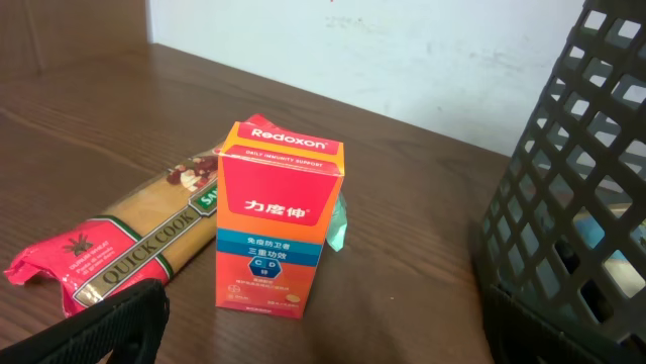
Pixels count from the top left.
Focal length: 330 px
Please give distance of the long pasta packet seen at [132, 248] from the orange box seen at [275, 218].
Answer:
~12.7cm
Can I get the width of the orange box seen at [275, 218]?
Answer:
~6.6cm
